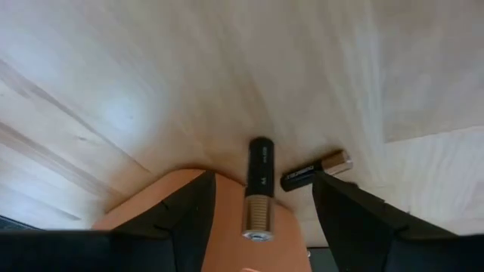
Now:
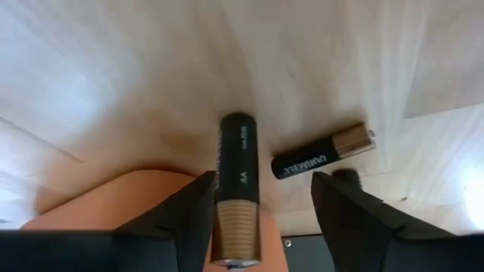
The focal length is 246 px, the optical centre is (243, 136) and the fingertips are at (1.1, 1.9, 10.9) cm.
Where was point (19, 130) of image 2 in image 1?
[107, 142]
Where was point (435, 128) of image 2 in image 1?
[412, 151]
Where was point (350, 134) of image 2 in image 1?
[333, 159]
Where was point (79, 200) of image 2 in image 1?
[133, 198]
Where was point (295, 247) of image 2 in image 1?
[313, 258]
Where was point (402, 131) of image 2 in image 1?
[386, 152]
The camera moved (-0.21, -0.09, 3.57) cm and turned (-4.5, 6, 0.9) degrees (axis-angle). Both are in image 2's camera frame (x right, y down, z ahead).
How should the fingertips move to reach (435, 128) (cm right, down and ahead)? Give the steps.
Match in image 1: (412, 151)
Lens distortion: small
Corrected for the turn = (412, 151) rotated by (4.5, -6, -0.9) degrees = (376, 129)
Disparity in x = 376 - 435 = -59 px
Pixels from centre = 376 - 243 = 133 px
Depth = (focal length · move right - pixels from centre · move ahead) / disparity = (246 · (-0.21) - 133 · 3.57) / (-59) = (-51.66 - 474.81) / (-59) = -526.47 / (-59) = 8.9 cm
Right of the camera = (x - centre x) · depth / focal length = (435 - 243) · 8.9 / 246 = 6.9 cm
Down from the camera = (y - centre y) · depth / focal length = (128 - 136) · 8.9 / 246 = -0.3 cm
Offset = (right, down, depth) - fingertips = (6.9, -0.3, 8.9) - (1.1, 1.9, 10.9) = (5.8, -2.2, -2.0) cm
Would closing now pinch that exact spot? no
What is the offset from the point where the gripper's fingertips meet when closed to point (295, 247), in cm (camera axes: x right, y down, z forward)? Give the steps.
Match in image 1: (313, 258)
Lens distortion: small
Corrected for the turn = (313, 258) rotated by (4.5, -6, -0.9) degrees = (286, 231)
Disparity in y = 231 - 247 = -16 px
Pixels from centre = 231 - 136 = 95 px
Depth = (focal length · move down - pixels from centre · move ahead) / disparity = (246 · (-0.09) - 95 · 3.57) / (-16) = (-22.14 - 339.15) / (-16) = -361.29 / (-16) = 22.6 cm
Right of the camera = (x - centre x) · depth / focal length = (295 - 243) · 22.6 / 246 = 4.8 cm
Down from the camera = (y - centre y) · depth / focal length = (247 - 136) · 22.6 / 246 = 10.2 cm
Offset = (right, down, depth) - fingertips = (4.8, 10.2, 22.6) - (1.1, 1.9, 10.9) = (3.7, 8.3, 11.7) cm
Would closing now pinch that exact spot? no
